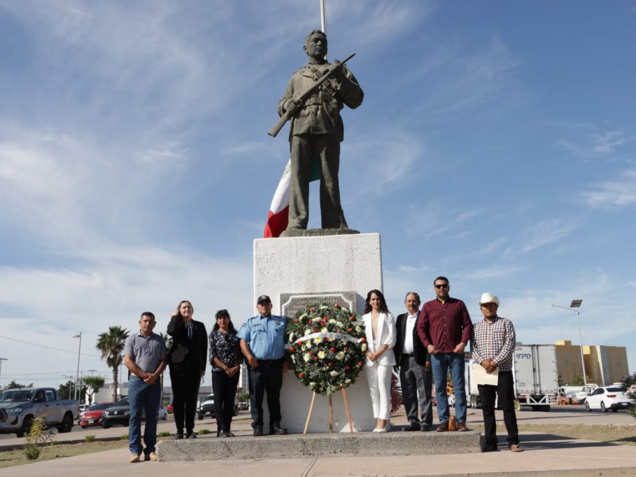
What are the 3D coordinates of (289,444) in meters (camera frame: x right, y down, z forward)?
(-0.28, 2.03, 5.85)

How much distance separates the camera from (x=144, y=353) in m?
6.45

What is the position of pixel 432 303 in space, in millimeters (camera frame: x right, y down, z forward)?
(1250, 704, 6414)

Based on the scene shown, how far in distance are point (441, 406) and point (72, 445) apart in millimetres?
10037

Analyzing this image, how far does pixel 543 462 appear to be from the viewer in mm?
4812

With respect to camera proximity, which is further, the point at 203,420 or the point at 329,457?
the point at 203,420

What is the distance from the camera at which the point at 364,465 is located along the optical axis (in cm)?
498

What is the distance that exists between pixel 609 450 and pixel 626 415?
52.6ft

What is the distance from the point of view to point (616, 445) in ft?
21.2

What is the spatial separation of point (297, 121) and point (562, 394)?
42.0 meters

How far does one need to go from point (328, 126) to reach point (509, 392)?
434 centimetres

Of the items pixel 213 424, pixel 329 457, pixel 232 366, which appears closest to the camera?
pixel 329 457

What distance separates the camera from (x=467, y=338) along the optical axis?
6.23 m

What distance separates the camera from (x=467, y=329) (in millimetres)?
6257

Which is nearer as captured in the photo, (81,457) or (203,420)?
(81,457)

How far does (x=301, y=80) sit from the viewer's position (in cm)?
856

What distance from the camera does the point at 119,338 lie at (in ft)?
156

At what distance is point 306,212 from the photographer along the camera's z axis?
8.28 m

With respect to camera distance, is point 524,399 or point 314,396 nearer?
point 314,396

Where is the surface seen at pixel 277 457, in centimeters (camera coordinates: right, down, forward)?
(-40, 214, 582)

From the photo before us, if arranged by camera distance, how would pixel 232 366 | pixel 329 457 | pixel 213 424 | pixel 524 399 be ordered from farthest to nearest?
pixel 524 399
pixel 213 424
pixel 232 366
pixel 329 457

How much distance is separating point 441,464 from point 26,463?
20.4ft

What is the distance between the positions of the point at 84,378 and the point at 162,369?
3141 inches
